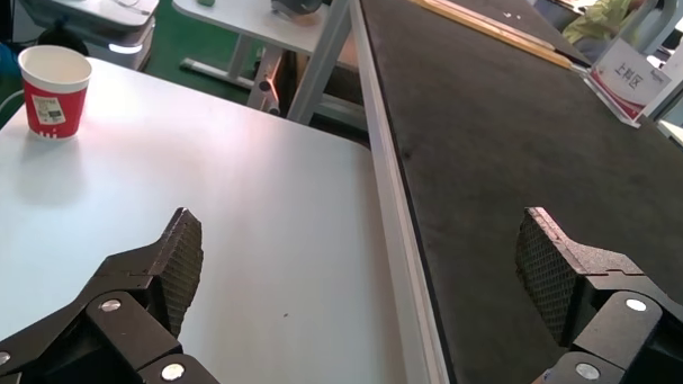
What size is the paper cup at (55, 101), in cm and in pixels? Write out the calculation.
Actual size ≈ 11.9 cm
Edges: (55, 46), (55, 137)
Apparent size = 137 - 46 = 91 px
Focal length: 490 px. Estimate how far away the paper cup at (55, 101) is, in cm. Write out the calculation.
Depth = focal length · actual size / apparent size = 490 · 11.9 / 91 = 64.1 cm
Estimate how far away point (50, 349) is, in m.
0.091
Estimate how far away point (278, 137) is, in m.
0.874
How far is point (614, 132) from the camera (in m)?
0.852
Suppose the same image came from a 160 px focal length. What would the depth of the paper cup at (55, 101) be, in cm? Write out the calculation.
Depth = focal length · actual size / apparent size = 160 · 11.9 / 91 = 20.9 cm
